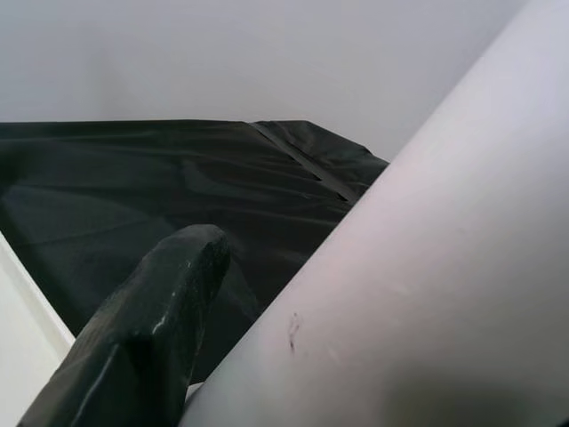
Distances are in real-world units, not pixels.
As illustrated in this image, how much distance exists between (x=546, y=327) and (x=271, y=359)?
0.143 feet

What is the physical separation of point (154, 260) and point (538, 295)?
0.215 feet

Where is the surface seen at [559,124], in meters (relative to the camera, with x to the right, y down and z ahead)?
(0.035, -0.011, 0.045)

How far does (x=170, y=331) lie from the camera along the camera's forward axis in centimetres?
5.9

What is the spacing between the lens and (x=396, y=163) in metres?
0.06

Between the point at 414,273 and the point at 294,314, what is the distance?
0.069 feet

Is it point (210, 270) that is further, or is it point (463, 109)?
point (210, 270)

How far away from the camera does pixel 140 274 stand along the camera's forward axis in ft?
0.22

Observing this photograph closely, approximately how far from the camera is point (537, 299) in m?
0.05

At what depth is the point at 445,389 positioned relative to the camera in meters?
0.06

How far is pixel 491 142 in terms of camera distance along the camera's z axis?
0.166ft

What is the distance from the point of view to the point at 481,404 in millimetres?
61

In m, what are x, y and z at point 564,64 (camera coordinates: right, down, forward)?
(0.033, -0.017, 0.042)

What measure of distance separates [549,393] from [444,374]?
0.054ft

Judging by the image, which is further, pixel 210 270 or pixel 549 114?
pixel 210 270

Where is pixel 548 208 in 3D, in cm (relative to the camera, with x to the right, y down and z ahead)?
(3.7, 0.0, 4.9)

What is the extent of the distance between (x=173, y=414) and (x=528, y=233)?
2.55 inches

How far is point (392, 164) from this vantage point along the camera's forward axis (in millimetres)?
64

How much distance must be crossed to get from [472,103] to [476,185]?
0.040 feet

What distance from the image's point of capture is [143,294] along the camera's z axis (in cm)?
6.1
